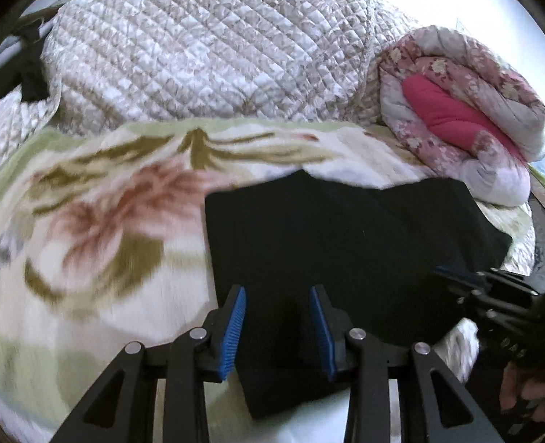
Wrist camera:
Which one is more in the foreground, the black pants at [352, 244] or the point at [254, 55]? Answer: The black pants at [352, 244] is closer to the camera.
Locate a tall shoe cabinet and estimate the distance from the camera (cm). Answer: I don't see any tall shoe cabinet in this image.
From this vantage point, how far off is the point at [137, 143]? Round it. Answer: That's 32 cm.
